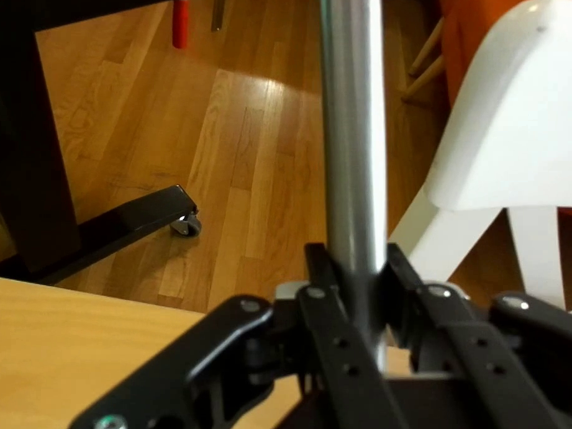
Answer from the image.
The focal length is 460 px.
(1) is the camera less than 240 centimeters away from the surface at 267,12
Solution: yes
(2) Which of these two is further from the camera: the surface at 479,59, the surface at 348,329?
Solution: the surface at 479,59
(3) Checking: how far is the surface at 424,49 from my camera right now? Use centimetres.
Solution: approximately 167.1 centimeters
